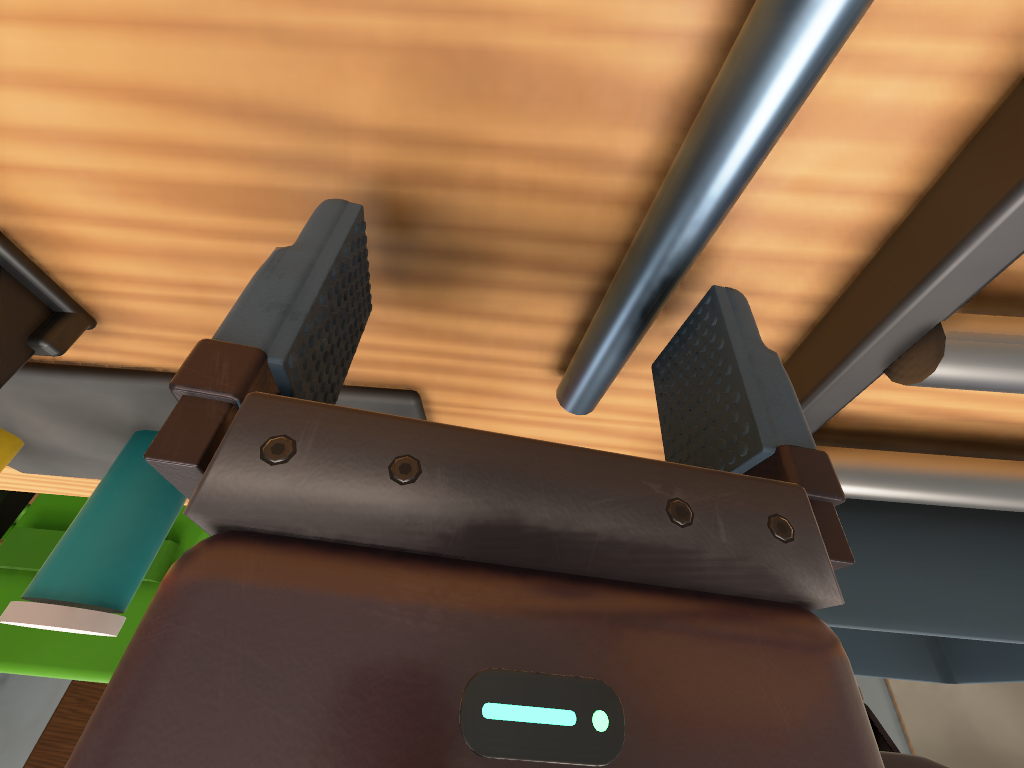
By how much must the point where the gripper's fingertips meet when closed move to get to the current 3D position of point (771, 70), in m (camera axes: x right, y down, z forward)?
(0.042, -0.032, -0.050)

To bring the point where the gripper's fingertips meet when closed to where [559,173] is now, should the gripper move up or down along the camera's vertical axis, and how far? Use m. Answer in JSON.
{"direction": "up", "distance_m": 0.030}

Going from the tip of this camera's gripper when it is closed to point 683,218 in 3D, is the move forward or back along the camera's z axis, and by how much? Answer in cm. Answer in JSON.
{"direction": "back", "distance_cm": 2.5}

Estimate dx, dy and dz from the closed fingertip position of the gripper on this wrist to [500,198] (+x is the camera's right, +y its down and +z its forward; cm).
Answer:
(-0.9, -2.7, -0.7)

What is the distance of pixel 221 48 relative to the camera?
9.8 cm

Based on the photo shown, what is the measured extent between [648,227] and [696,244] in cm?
1.3

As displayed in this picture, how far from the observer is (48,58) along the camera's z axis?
102 millimetres

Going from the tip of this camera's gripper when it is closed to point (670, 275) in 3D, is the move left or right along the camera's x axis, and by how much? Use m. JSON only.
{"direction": "right", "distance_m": 0.038}

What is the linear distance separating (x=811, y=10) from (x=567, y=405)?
127 mm

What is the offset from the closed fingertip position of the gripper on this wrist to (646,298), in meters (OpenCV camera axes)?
(0.033, 0.001, -0.005)

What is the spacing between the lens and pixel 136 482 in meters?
0.23

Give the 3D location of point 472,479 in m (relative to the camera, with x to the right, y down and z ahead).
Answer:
(-0.006, 0.014, 0.064)

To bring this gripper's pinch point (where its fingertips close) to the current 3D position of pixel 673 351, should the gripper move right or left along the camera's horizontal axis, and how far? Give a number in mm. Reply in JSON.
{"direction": "right", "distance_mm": 45}

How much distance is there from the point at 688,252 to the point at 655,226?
11 millimetres

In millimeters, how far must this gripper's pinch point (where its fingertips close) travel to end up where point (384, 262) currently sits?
52

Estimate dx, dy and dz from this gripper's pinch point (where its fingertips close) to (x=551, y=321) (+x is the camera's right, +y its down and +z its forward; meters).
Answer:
(0.009, 0.003, 0.031)

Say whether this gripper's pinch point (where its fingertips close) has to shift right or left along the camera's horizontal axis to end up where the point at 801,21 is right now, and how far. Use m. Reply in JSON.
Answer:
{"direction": "right", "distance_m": 0.044}

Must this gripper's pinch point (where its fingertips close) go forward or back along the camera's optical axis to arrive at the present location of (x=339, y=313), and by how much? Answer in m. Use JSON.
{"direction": "back", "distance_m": 0.024}

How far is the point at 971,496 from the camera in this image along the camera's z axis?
0.18m

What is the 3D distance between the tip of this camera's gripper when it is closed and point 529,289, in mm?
20
